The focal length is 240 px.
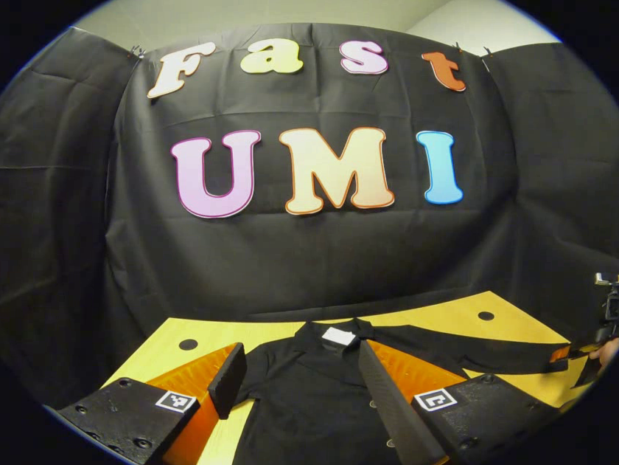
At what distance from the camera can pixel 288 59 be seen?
2.126 feet

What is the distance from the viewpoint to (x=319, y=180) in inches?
26.64

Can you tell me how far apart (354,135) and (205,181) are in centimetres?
49.8

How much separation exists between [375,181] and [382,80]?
466mm

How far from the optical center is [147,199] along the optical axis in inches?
25.66

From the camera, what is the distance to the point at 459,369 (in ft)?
1.004

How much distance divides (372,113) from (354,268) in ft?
1.928

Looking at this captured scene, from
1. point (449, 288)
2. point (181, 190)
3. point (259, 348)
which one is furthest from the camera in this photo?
point (449, 288)

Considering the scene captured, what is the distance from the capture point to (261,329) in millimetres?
560

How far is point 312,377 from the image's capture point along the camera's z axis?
0.354 m

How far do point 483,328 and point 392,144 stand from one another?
675mm

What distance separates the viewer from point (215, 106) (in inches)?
25.17

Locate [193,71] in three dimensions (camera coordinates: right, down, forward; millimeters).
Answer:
(-452, -719, 621)

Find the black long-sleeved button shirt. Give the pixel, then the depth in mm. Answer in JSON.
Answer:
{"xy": [312, 407], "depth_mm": 261}

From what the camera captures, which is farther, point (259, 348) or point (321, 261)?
point (321, 261)

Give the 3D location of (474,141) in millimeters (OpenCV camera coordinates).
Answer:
(655, -408, 687)

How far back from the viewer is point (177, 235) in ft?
2.191
